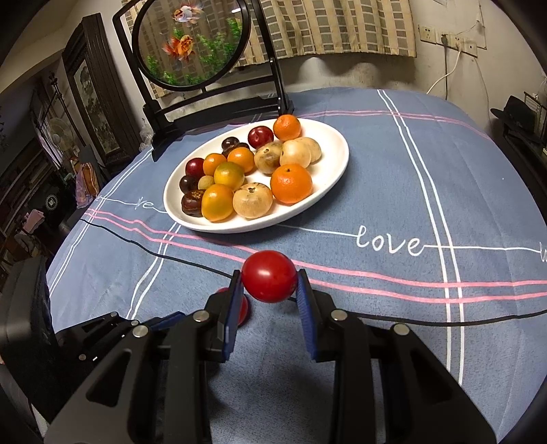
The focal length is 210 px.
Which has the larger distance to the camera, the point at [290, 227] or the point at [225, 119]?

The point at [225, 119]

How far from the camera would you say the point at [309, 88] is?

873 millimetres

Estimate the distance between the camera and the point at [157, 300].

190 millimetres

In this picture, how far from the camera is the point at [378, 167]?

228 millimetres

What distance is the point at [161, 187] from the camera at?

340 millimetres

